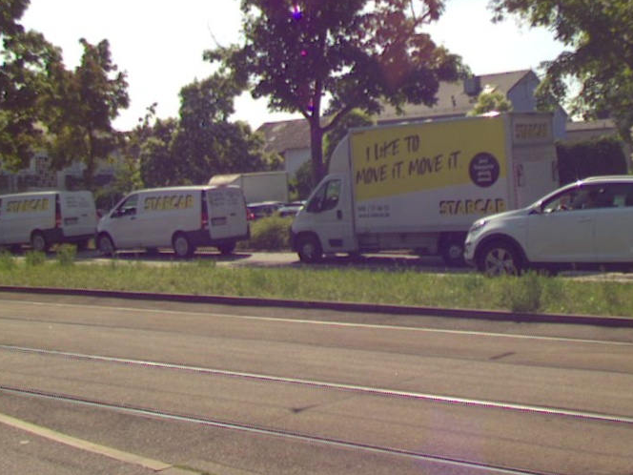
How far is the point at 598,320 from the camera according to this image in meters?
10.4

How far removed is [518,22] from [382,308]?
37.9 feet

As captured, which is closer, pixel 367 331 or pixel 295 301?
pixel 367 331

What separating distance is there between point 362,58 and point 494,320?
1468cm

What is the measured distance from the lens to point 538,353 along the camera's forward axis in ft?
29.6

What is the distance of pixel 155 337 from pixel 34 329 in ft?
7.53

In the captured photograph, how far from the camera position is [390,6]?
24.6 m

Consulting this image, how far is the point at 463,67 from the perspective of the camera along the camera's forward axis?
84.5ft

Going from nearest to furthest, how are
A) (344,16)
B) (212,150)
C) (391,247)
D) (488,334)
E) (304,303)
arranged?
(488,334), (304,303), (391,247), (344,16), (212,150)

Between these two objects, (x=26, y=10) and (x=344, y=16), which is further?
(x=26, y=10)

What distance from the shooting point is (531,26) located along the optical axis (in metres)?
19.8

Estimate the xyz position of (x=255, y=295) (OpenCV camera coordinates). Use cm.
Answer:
(-87, 80, 1387)

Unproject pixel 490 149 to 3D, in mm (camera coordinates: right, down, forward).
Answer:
(3596, -1781, 19627)

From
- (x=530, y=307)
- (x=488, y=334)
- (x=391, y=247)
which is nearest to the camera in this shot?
(x=488, y=334)

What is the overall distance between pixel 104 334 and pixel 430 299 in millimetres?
4146

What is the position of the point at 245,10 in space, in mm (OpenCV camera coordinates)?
(-1969, -6164, 26244)

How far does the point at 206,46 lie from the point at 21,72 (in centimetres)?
1616

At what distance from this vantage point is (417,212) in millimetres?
20872

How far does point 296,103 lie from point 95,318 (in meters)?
13.9

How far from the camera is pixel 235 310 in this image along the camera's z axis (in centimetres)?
1319

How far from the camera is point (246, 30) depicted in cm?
2580

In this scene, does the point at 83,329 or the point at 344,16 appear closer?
the point at 83,329

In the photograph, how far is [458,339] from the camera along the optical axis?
10.1m
